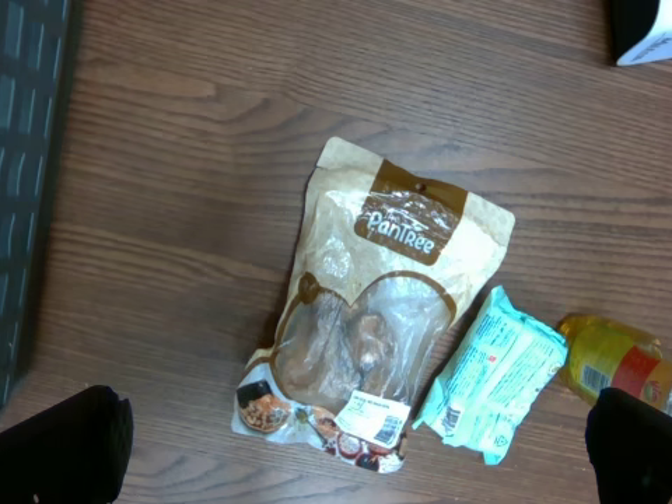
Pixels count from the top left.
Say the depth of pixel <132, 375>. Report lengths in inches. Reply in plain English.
That's 13.8 inches.
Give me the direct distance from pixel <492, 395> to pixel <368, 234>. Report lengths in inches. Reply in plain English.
Looks like 6.1 inches.
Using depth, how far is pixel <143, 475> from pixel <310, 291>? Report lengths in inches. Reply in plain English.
Somewhere around 8.1 inches.
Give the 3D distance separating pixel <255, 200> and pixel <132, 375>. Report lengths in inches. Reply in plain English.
Around 6.5 inches.
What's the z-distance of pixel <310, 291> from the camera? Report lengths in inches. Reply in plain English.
Around 12.5 inches.
